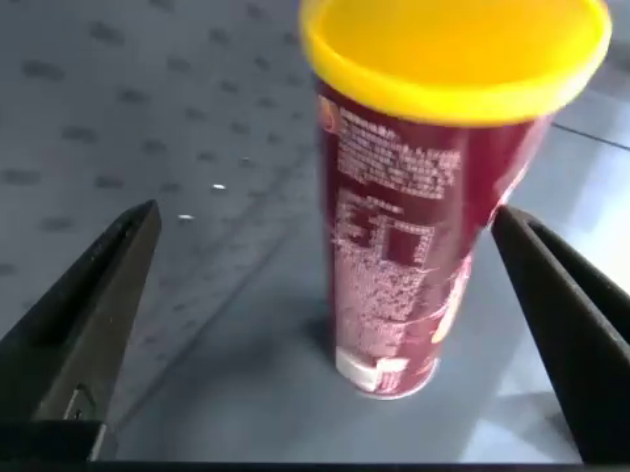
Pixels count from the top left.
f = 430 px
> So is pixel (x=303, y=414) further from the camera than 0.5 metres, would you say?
no
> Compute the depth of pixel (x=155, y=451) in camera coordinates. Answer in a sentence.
That's 0.213 metres.
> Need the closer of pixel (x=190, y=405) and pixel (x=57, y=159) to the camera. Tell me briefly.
Pixel (x=57, y=159), it seems.
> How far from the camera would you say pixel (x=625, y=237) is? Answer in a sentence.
It's about 0.311 metres away.
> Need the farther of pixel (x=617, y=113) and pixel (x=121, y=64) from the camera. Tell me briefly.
Probably pixel (x=617, y=113).
